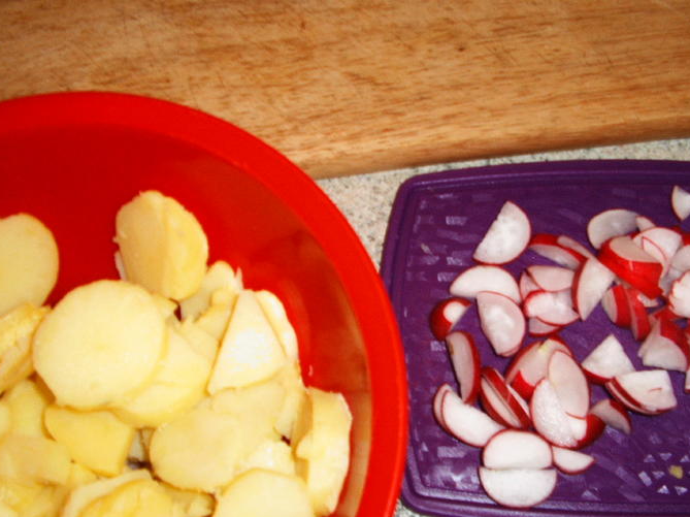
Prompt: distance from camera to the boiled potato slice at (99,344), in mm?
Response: Roughly 323 mm.

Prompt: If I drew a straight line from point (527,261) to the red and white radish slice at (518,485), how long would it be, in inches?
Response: Roughly 4.1 in.

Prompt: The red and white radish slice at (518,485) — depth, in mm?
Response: Roughly 388 mm.

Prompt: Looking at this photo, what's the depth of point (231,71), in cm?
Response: Roughly 44.4 cm.

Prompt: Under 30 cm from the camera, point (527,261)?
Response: No.

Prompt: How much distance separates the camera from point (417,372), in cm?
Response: Roughly 40.9 cm.

